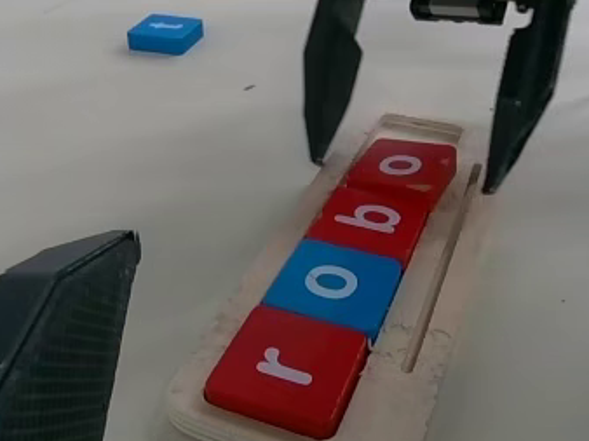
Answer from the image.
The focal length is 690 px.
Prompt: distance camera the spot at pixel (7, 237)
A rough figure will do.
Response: About 0.22m

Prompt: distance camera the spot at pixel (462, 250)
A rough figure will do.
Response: About 0.20m

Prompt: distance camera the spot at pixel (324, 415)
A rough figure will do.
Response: About 0.14m

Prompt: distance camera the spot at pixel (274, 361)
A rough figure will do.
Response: About 0.16m

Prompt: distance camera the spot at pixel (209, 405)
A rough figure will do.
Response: About 0.15m

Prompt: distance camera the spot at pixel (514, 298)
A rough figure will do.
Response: About 0.20m

